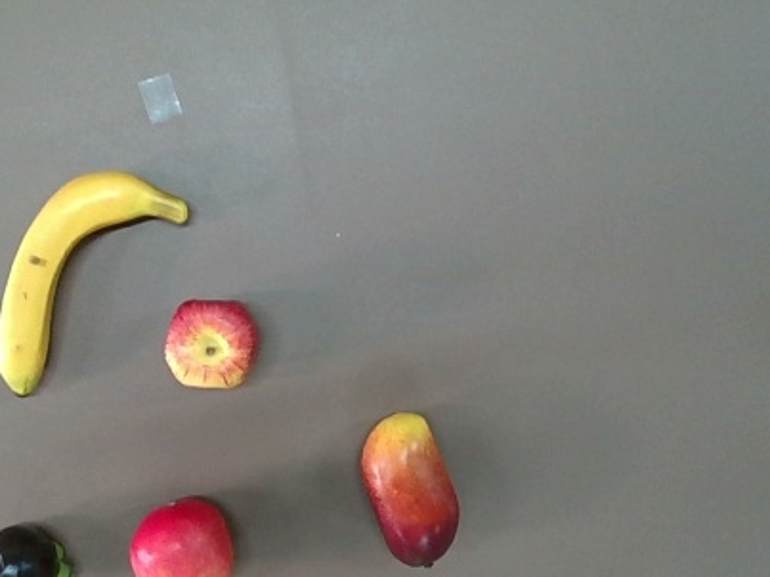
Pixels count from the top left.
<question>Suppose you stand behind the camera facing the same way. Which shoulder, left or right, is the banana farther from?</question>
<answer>Right</answer>
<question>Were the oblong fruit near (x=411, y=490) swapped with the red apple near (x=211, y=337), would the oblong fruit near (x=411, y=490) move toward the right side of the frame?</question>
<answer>No</answer>
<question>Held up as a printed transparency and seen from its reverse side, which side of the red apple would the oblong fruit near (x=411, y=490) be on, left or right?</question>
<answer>Left</answer>
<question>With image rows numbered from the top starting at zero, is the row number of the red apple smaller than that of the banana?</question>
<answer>No</answer>
